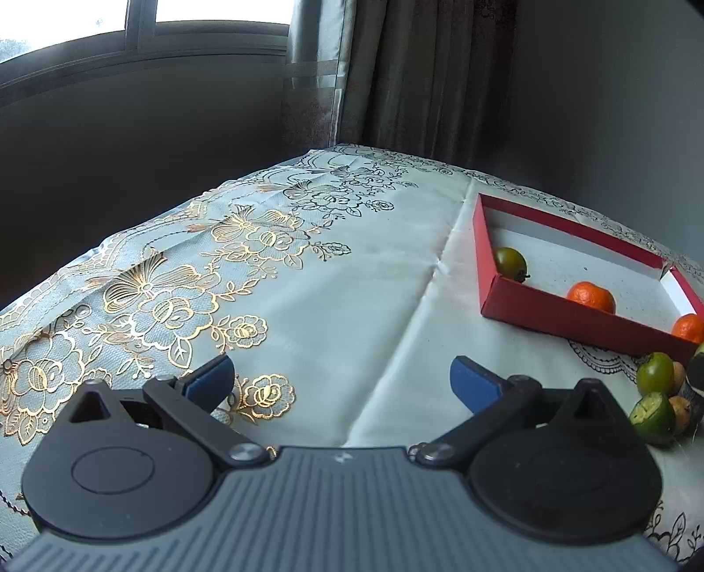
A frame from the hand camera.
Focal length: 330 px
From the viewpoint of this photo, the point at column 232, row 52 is 594 mm away.
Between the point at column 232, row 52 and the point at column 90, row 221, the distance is 502 mm.
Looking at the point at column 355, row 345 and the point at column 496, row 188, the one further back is the point at column 496, row 188.
